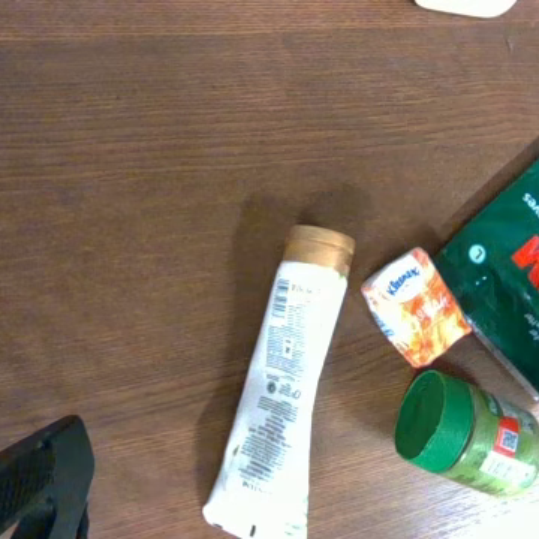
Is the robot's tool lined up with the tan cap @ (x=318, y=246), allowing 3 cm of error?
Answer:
no
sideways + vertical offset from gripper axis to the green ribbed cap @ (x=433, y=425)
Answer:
6.6 cm to the right / 15.8 cm down
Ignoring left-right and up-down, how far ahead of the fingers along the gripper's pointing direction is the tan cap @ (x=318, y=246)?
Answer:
22.6 cm
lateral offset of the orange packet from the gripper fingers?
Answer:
6.1 cm to the right
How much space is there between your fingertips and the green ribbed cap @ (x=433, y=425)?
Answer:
24.1 cm
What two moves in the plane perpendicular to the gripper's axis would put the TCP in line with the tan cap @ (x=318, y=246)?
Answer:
1.0 cm to the left / 5.5 cm down
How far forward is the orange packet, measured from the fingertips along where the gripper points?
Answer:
23.2 cm
